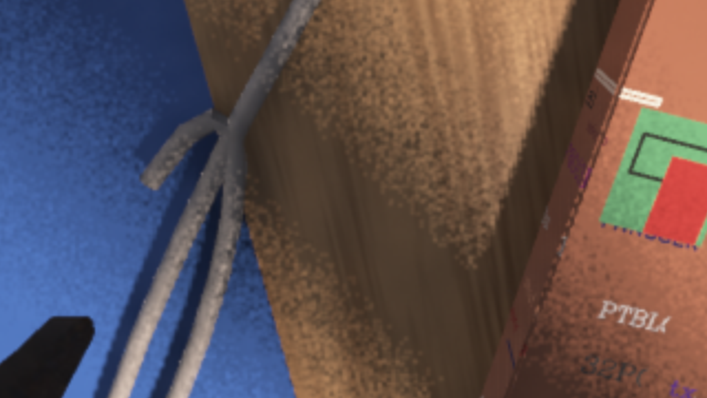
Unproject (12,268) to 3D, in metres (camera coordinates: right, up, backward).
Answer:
(-0.088, -0.018, -0.214)

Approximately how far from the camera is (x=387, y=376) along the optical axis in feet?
0.713

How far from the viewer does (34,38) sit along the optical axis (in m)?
0.191

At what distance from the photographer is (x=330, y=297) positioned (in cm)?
20.9

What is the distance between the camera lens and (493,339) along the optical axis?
0.694 ft

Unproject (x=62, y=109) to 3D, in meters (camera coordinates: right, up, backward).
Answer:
(-0.070, 0.022, -0.197)

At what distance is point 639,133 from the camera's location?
0.169 meters

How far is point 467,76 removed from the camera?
18.6 centimetres

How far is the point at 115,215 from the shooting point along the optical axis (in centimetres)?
20.7

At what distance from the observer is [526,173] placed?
194 millimetres

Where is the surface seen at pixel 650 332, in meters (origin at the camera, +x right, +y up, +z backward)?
(0.070, -0.031, -0.186)

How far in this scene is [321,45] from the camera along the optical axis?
18.5 cm
